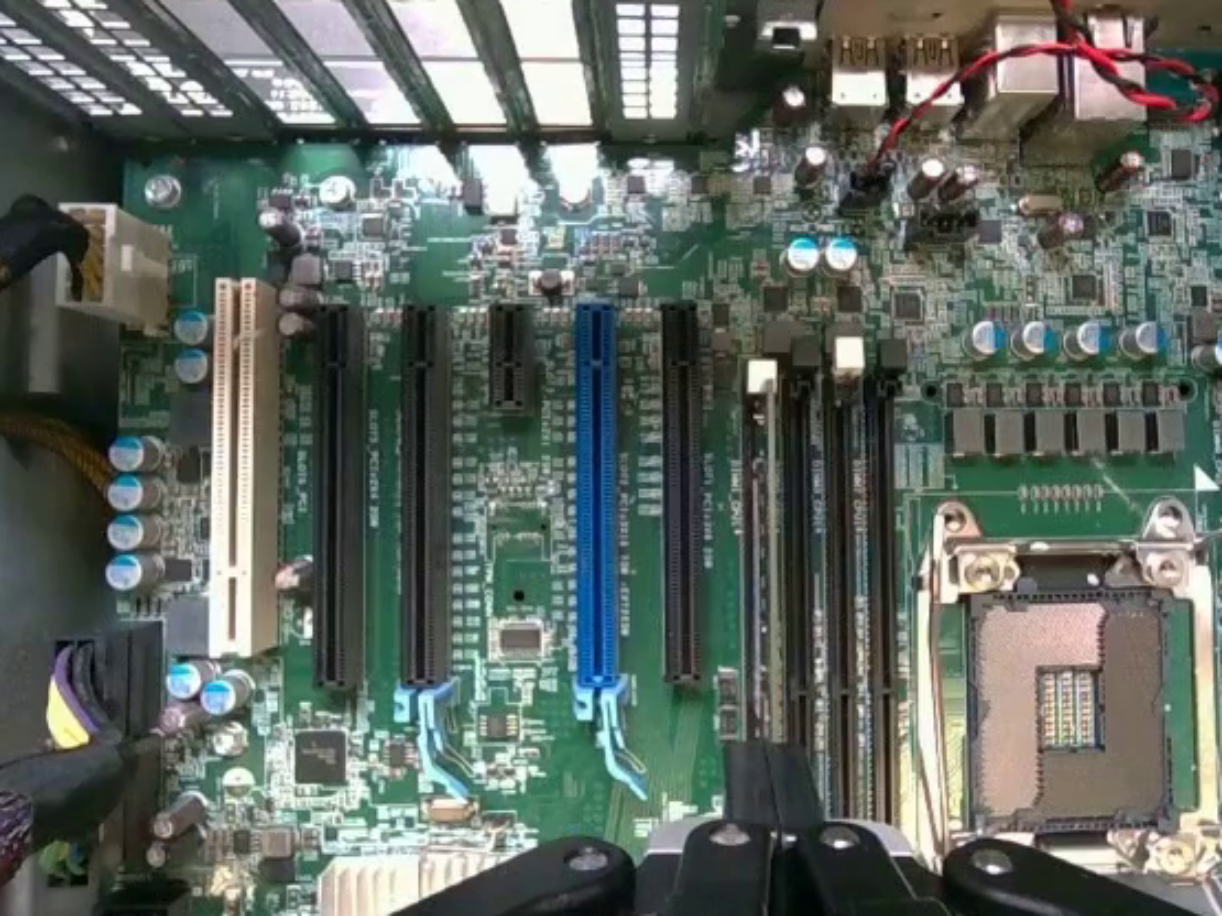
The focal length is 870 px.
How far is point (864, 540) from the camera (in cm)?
21.4
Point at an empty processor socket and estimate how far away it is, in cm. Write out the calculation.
Location: (1071, 705)
Edges: (1064, 600), (1071, 829)
Size in the image = sqrt((1071 - 1064)^2 + (829 - 600)^2) = 229 px
True size ≈ 5.6 cm
Depth = focal length * true size / size in the image = 870 * 5.6 / 229 = 21.3 cm
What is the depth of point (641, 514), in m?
0.214
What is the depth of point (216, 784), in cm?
20.5
